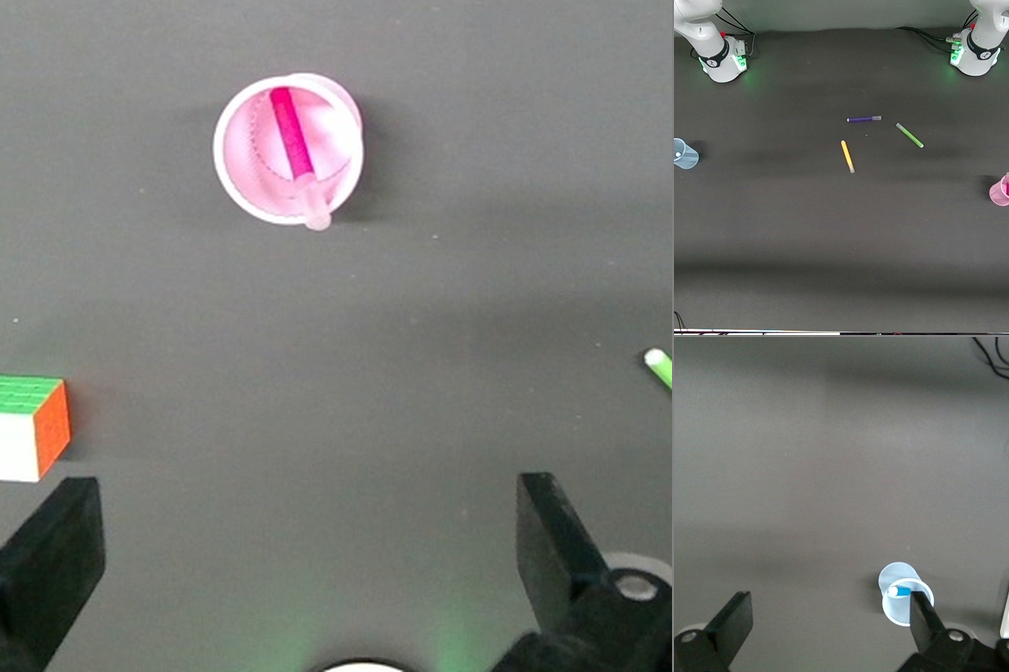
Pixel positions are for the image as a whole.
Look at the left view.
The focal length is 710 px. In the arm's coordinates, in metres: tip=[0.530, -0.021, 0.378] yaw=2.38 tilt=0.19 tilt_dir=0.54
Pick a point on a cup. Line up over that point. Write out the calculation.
Cup: at (248, 172)
Where the gripper would land: (369, 198)
Error right in the picture ≈ -0.080 m
Error up in the picture ≈ 0.029 m
Picture right, in the arm's axes = (cos(yaw), sin(yaw)) = (cos(2.38), sin(2.38)) = (-0.724, 0.690)
Picture up, in the arm's axes = (-sin(yaw), cos(yaw)) = (-0.690, -0.724)
Move = error right * picture right + error up * picture up = -0.080 * (-0.724, 0.690) + 0.029 * (-0.690, -0.724) = (0.038, -0.076) m
Goal = tip + move = (0.530, -0.021) + (0.038, -0.076) = (0.568, -0.097) m
Distance to move = sqrt(0.038^2 + (-0.076)^2) = 0.085 m
Lined up to begin with (within 0.02 m)? 0.085 >= 0.02, so no
